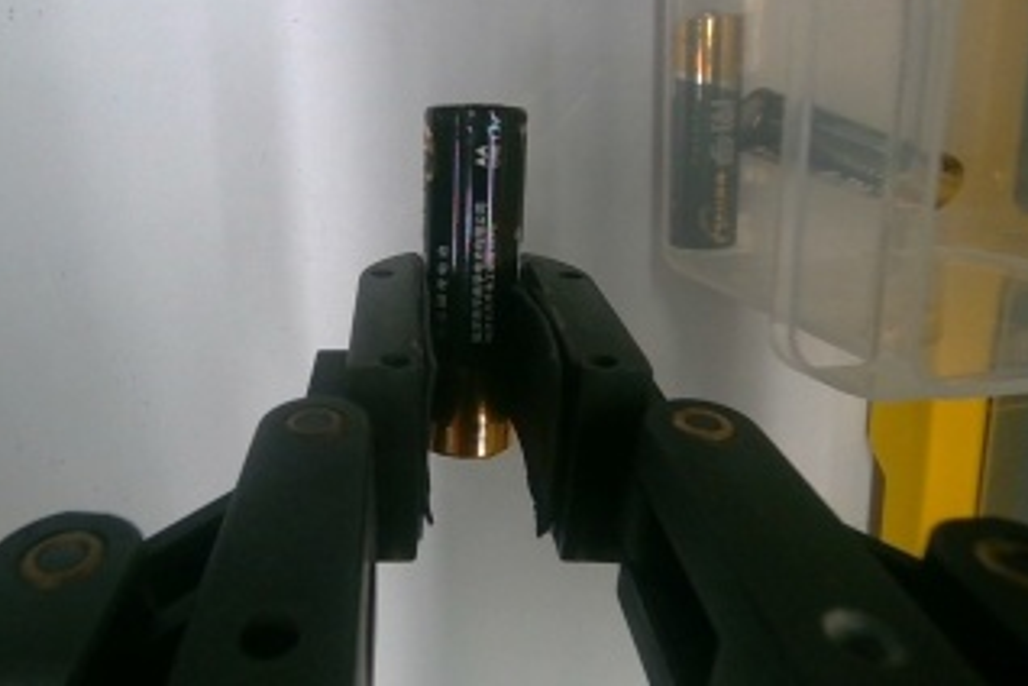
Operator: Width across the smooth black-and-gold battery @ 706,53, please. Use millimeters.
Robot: Around 13 mm.
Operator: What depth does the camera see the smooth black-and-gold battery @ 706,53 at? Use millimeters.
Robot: Around 144 mm.
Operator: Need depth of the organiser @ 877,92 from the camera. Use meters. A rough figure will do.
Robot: Around 0.19 m.
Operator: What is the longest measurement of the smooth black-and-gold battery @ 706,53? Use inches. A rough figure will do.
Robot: Around 2 in.
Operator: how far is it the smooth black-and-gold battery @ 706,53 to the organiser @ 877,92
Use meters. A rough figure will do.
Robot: Around 0.08 m.
